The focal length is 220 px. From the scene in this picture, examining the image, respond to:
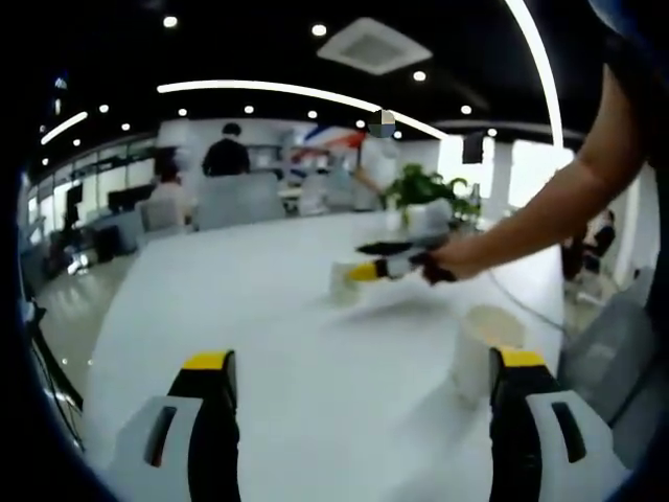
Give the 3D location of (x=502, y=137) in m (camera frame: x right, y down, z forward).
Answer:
(3.590, -2.974, 4.070)

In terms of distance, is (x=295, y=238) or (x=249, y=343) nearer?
(x=249, y=343)

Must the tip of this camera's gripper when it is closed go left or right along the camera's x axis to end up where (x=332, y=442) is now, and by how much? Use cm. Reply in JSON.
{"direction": "left", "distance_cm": 2.1}

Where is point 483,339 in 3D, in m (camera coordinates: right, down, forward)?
(0.108, 0.070, 0.160)

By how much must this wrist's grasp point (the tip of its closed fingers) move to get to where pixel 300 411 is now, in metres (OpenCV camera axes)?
(-0.058, 0.113, 0.066)

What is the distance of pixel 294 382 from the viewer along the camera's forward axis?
0.751 ft

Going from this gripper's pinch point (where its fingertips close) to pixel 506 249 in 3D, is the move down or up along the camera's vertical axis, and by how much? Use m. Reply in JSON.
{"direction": "up", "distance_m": 0.062}

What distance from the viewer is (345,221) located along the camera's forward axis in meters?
1.161

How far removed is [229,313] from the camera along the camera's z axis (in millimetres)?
340

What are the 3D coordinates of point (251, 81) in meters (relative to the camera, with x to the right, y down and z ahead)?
(-1.707, -2.833, 2.423)

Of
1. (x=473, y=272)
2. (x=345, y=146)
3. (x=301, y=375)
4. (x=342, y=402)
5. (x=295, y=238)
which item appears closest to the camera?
(x=342, y=402)

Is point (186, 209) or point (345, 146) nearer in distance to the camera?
point (186, 209)

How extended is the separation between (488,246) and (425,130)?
226.28 inches

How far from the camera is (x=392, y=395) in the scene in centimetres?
21.9

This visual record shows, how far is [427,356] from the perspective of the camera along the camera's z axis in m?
0.283

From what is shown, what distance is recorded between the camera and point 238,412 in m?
0.171

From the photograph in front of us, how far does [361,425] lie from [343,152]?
6.230 m

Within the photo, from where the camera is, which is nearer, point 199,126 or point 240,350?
point 240,350

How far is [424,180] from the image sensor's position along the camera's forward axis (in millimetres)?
764

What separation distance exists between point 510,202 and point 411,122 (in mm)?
3046

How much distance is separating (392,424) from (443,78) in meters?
4.074

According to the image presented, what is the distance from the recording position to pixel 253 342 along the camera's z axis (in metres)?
0.284

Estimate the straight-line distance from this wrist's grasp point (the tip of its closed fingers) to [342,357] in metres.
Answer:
0.177

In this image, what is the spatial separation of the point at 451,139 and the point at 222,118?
19.236 ft

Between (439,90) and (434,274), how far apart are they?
4.221m

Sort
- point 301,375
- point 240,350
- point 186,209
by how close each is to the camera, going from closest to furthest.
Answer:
point 301,375, point 240,350, point 186,209

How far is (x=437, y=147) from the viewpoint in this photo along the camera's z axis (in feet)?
18.215
